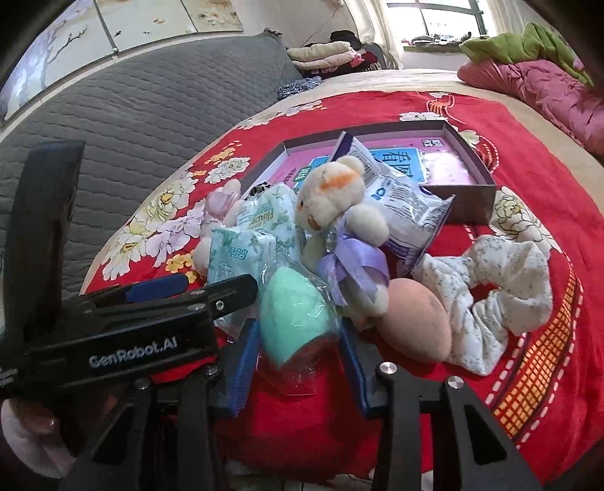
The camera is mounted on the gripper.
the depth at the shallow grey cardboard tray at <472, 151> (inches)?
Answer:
7.3 inches
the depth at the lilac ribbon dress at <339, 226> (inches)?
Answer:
5.1 inches
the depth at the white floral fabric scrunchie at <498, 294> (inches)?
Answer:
4.0 inches
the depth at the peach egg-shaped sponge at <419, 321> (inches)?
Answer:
4.1 inches
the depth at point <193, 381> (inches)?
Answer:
2.7 inches
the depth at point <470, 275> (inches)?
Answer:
5.0 inches
